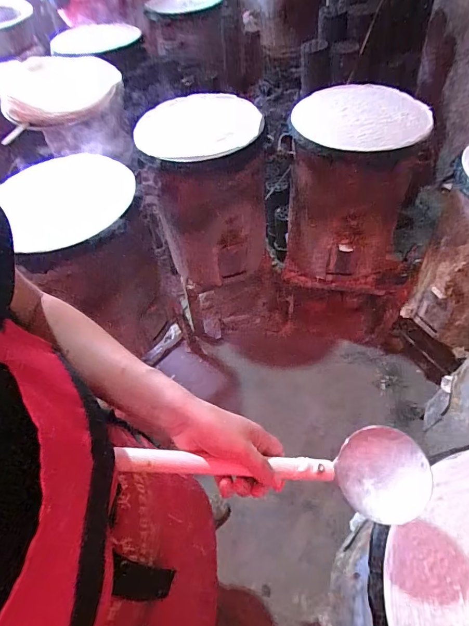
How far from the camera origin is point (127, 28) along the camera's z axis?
160.6 centimetres

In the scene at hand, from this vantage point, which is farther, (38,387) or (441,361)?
(441,361)

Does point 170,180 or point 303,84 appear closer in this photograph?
point 170,180

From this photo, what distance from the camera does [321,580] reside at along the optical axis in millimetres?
1054

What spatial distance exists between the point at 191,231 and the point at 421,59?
1399mm

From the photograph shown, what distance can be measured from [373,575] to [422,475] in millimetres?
161

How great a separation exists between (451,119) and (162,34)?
53.05 inches

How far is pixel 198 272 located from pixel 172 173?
384 millimetres

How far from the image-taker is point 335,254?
1.247m

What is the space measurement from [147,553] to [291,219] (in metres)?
1.173

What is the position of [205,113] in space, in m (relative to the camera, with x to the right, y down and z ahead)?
(-0.095, -0.657, 1.237)

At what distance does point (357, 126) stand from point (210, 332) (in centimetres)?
95.6

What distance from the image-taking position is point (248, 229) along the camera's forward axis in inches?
47.33

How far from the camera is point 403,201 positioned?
49.73 inches

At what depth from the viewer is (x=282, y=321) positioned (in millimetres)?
1618

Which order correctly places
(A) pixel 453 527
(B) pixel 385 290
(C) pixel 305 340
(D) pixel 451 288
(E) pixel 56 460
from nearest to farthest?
(E) pixel 56 460, (A) pixel 453 527, (D) pixel 451 288, (B) pixel 385 290, (C) pixel 305 340

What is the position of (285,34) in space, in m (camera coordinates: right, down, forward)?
(0.236, -1.285, 1.733)

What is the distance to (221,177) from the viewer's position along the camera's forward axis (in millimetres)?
1045

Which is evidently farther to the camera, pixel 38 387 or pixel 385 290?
pixel 385 290

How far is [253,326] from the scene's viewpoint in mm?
1620

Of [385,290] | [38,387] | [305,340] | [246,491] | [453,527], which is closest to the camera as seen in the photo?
[38,387]

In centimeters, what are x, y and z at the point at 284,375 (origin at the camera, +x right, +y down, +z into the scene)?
(20.0, 25.0, 151.3)

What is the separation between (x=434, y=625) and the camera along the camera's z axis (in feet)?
1.335
